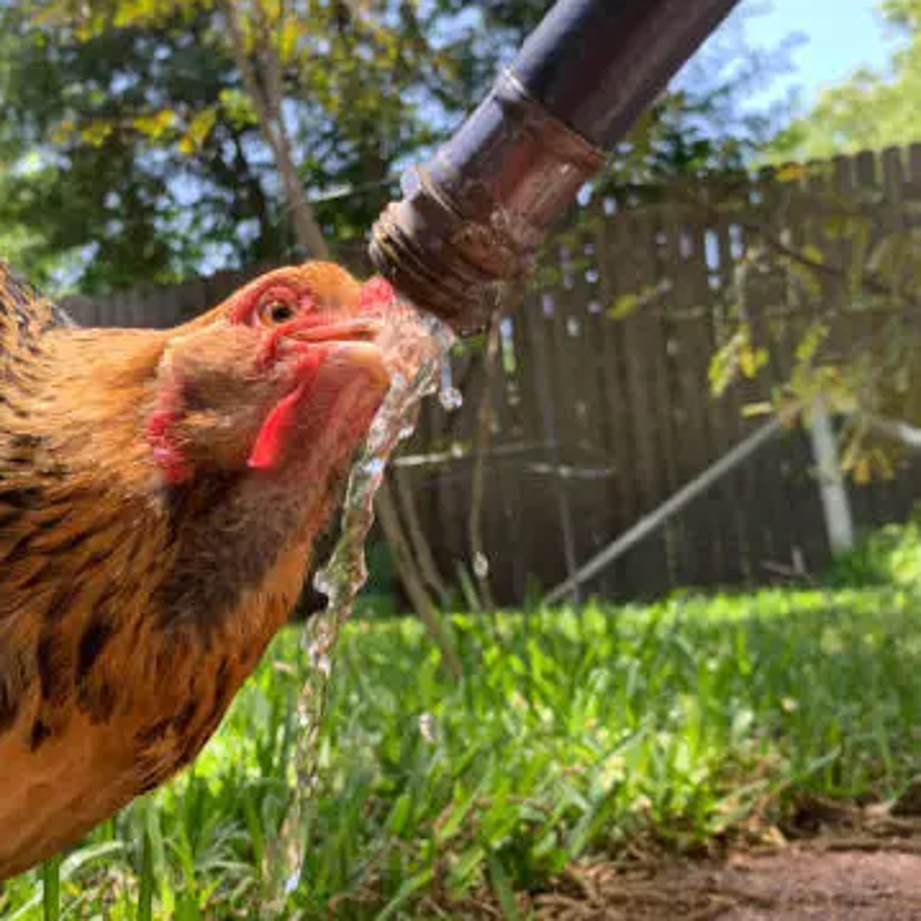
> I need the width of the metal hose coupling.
approx. 0.026 m
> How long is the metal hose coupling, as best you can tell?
approx. 0.042 m
